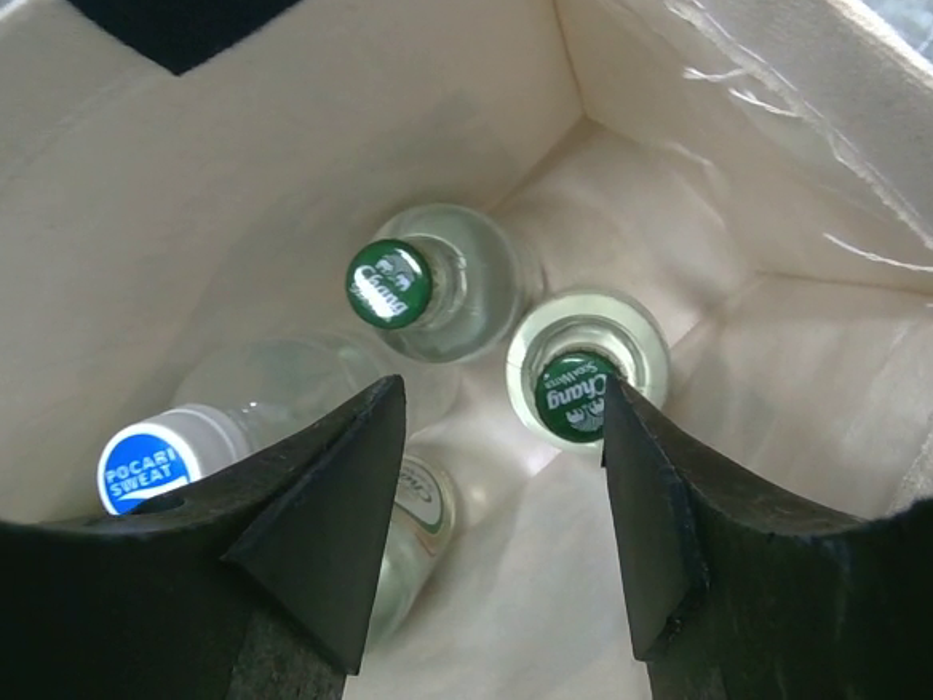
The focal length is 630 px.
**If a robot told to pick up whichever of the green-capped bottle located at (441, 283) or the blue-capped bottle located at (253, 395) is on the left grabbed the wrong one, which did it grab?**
The green-capped bottle.

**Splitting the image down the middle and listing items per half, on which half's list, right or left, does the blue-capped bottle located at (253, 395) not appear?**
Right.

